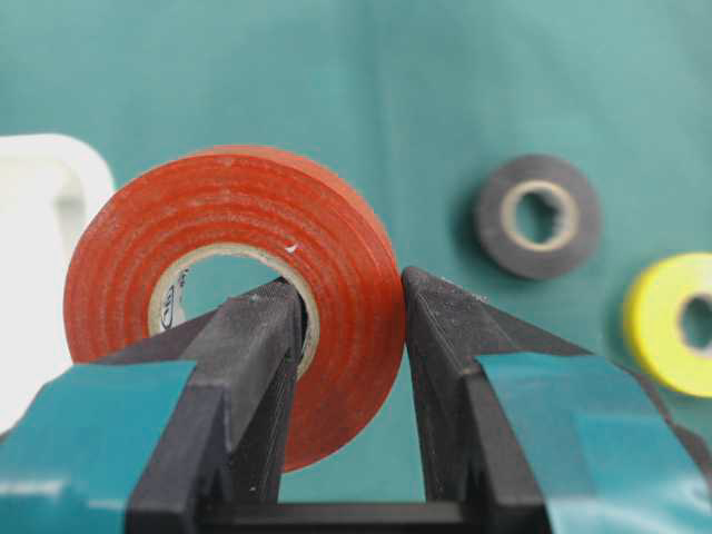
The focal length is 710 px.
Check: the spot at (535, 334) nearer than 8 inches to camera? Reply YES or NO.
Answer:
YES
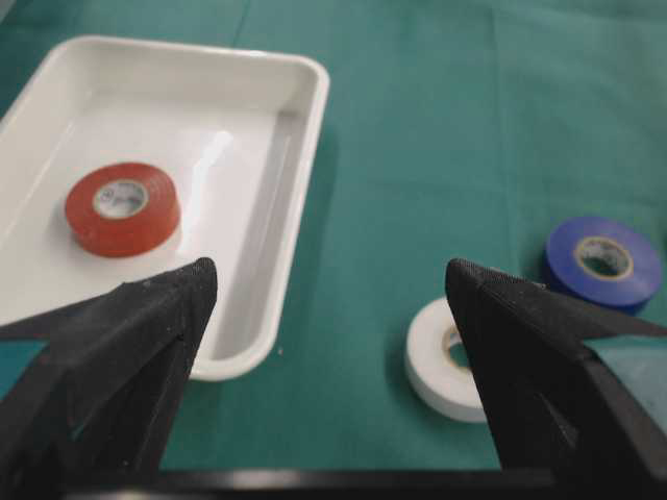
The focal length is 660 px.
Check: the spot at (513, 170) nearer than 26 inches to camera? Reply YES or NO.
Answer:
YES
